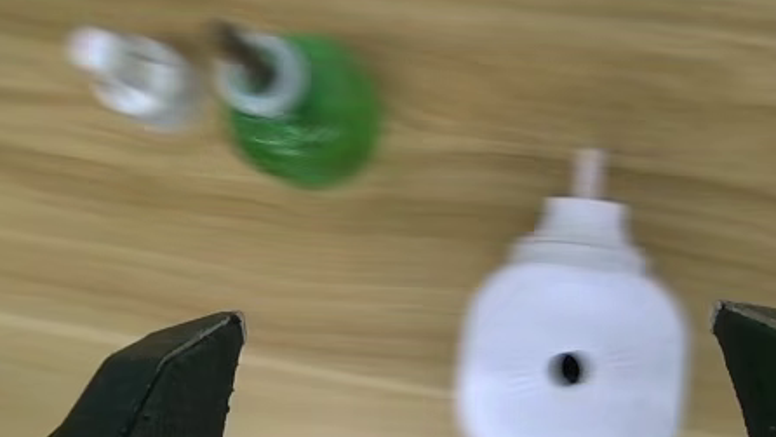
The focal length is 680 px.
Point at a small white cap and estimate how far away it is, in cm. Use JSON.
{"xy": [134, 73], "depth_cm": 20.5}
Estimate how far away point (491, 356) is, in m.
0.163
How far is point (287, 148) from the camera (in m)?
0.185
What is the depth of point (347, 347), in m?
0.213
